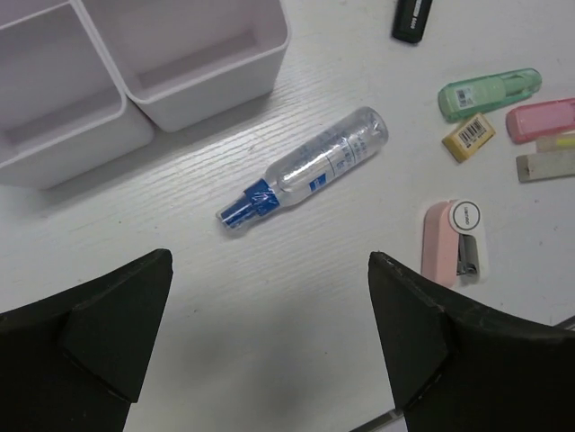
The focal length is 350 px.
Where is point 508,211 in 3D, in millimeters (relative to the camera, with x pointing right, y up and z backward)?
(186, 7, -285)

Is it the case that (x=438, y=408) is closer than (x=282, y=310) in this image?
Yes

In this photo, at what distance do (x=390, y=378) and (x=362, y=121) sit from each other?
17.5 cm

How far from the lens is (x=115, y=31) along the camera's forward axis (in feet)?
0.609

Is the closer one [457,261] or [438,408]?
[438,408]

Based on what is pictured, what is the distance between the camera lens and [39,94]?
216 mm

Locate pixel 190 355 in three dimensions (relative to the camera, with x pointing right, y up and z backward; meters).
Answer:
(-0.066, -0.099, -0.256)

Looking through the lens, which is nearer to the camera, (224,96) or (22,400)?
(22,400)

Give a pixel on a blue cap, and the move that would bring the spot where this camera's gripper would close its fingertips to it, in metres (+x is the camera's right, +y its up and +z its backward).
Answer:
[260, 197], offset (-0.008, 0.031, -0.089)

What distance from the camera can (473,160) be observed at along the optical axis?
28.1 cm

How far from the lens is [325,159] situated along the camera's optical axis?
23.7 centimetres

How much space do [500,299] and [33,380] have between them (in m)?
0.315

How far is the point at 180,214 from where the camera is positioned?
0.255m

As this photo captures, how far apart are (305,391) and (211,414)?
0.233 ft

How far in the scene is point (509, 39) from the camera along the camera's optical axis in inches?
11.24

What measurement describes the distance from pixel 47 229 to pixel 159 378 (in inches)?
5.20

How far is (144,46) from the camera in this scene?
21.3 cm

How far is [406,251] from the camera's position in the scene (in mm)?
275
